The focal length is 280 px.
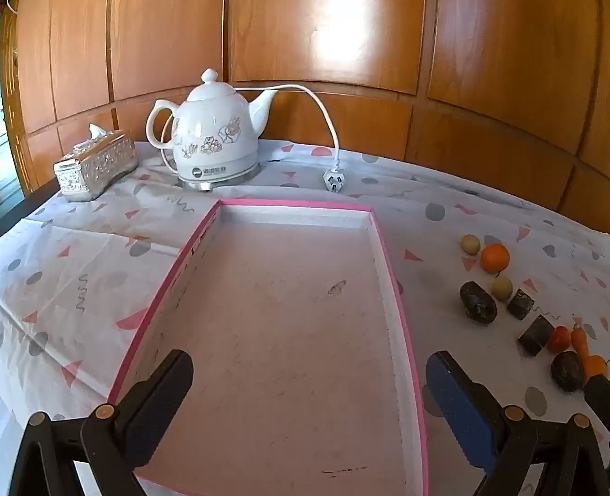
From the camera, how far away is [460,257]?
0.314 meters

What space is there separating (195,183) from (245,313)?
0.971ft

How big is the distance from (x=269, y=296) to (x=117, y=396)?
0.151 m

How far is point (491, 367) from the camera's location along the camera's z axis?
185 mm

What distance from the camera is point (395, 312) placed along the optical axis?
0.665 feet

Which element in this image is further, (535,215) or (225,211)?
(535,215)

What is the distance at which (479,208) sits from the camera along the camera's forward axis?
0.426 m

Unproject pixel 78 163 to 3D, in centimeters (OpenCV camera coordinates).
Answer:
(-42.8, -17.0, 38.3)

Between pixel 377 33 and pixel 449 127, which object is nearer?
pixel 377 33

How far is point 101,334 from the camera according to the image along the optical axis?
0.638 feet

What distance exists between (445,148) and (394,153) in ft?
0.339

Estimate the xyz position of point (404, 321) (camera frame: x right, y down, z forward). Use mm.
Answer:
(71, 51, 186)

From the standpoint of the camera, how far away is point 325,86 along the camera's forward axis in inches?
18.51

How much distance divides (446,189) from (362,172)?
16.1cm

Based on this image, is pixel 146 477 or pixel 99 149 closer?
pixel 146 477

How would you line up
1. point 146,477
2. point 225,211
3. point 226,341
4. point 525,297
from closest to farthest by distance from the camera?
point 146,477 < point 226,341 < point 525,297 < point 225,211

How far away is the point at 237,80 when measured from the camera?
1.619 feet

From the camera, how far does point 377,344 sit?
0.202 m

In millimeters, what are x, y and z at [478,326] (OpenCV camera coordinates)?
(167, 73, 223)

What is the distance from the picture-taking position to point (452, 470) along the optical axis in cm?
11.9

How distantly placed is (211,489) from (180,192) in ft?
1.344

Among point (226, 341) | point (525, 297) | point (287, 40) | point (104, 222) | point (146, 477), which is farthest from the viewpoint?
point (287, 40)

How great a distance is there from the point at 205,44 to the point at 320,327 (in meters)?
0.598
